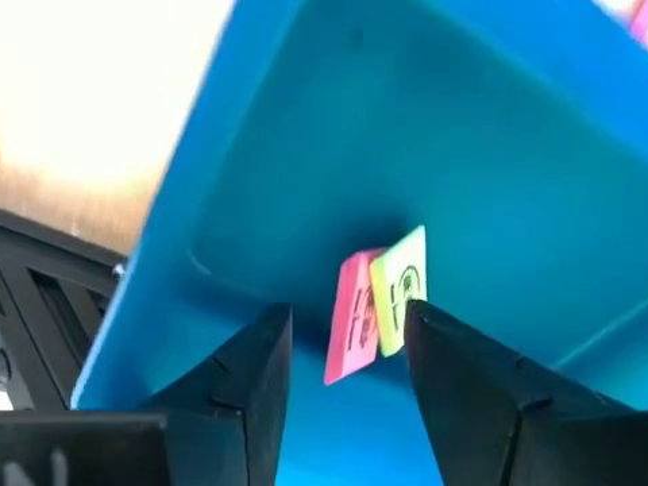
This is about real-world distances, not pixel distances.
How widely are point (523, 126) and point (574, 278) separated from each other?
0.07m

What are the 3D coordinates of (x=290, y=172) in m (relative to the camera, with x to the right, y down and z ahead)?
(-0.011, -0.023, 0.140)

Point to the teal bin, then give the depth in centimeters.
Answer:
(515, 176), 14.6 centimeters

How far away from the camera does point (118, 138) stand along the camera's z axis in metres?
0.13

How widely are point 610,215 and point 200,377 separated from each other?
15.2 centimetres

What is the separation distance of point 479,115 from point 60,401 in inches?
5.63

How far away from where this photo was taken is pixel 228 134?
0.425 feet

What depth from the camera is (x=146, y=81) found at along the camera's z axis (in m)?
0.12

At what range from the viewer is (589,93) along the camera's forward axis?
5.13 inches

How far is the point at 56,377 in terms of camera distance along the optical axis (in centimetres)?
11.4

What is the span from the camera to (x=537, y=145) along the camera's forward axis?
140mm

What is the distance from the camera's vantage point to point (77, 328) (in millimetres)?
129

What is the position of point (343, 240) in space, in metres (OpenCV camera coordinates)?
(0.007, -0.001, 0.156)

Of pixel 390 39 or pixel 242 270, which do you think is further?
pixel 242 270

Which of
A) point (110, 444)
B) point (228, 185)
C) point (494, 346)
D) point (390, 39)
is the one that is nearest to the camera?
point (110, 444)

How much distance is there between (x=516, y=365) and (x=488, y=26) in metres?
0.09

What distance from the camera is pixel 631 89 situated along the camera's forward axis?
12.8cm
